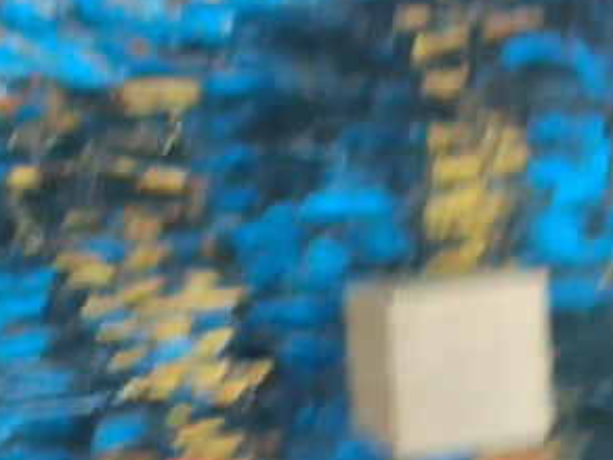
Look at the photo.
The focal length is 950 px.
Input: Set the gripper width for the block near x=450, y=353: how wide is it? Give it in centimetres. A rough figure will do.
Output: 8 centimetres
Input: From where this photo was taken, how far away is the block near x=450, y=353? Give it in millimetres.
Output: 346 millimetres
